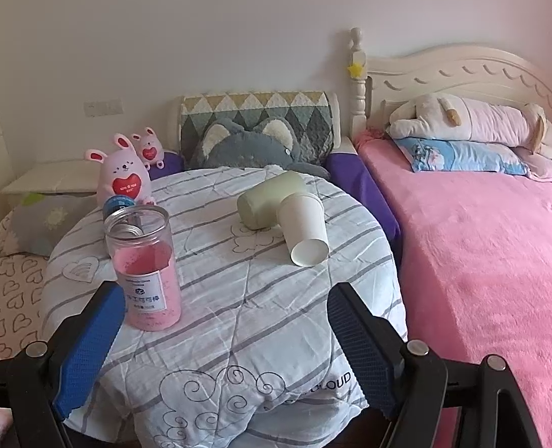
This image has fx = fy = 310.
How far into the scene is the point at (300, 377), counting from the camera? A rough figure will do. Around 29 centimetres.
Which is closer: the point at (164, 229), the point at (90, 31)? The point at (164, 229).
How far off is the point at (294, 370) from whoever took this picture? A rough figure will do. Around 29 centimetres.
